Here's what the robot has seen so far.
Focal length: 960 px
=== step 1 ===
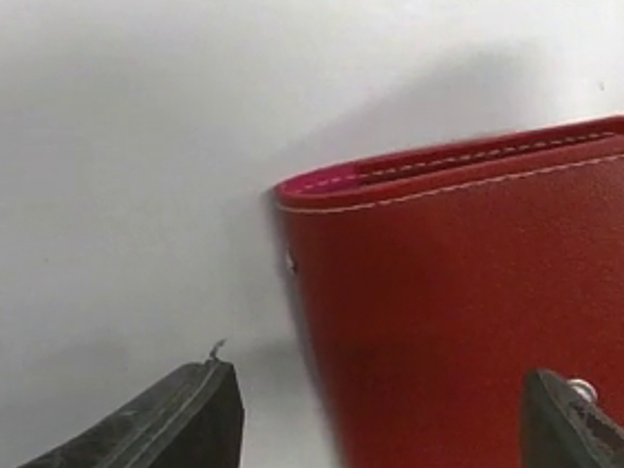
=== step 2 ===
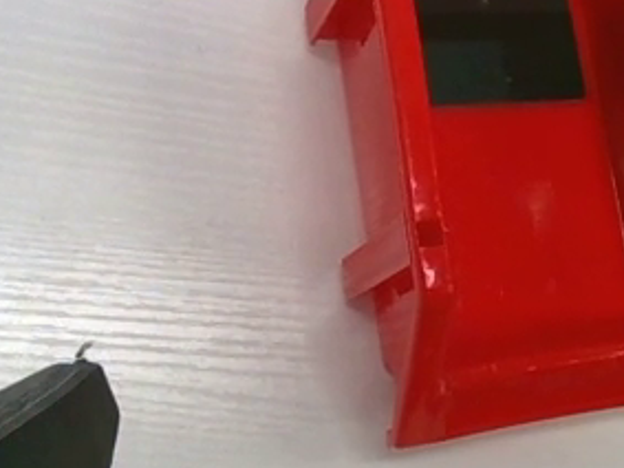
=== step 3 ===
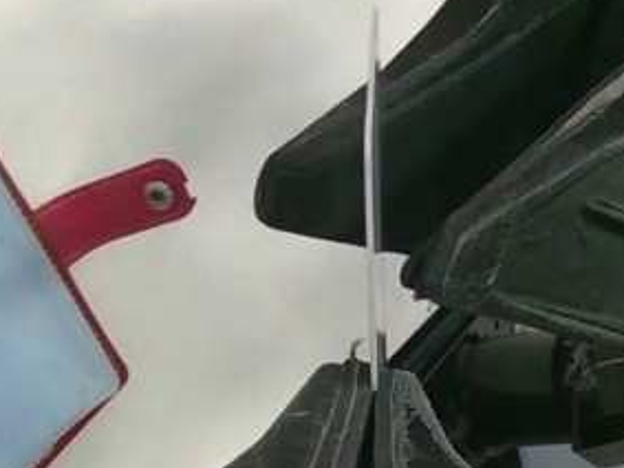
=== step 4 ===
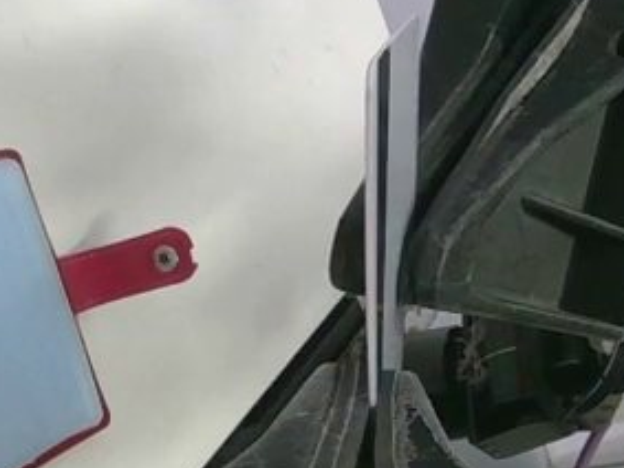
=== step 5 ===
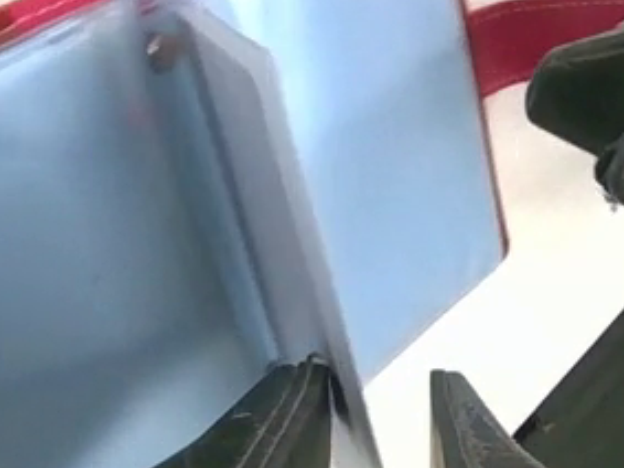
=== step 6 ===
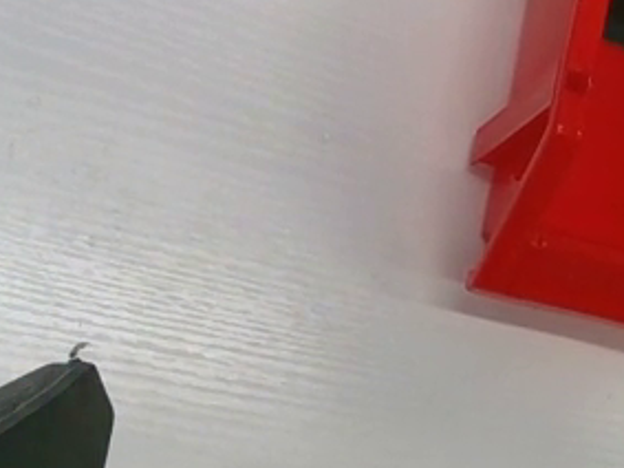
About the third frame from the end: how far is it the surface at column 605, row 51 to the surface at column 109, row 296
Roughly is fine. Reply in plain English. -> As the crow flies, the surface at column 605, row 51 to the surface at column 109, row 296 is 9 inches.
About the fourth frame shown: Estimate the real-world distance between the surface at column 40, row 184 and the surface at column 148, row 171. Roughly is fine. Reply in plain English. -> The real-world distance between the surface at column 40, row 184 and the surface at column 148, row 171 is approximately 3 inches.
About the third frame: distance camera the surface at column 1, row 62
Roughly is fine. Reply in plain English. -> The z-distance from the camera to the surface at column 1, row 62 is 12 inches.
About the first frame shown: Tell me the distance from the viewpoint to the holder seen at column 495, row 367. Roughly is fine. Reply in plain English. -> The photo places the holder seen at column 495, row 367 at a depth of 7 inches.
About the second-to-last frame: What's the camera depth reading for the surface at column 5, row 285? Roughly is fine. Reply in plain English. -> The estimated depth of the surface at column 5, row 285 from the camera is 6 inches.
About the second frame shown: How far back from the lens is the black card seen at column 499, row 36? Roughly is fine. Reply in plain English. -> From where the picture was taken, the black card seen at column 499, row 36 is about 14 inches away.
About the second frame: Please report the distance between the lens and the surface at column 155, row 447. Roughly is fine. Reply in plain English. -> In camera coordinates, the surface at column 155, row 447 has a depth of 12 inches.
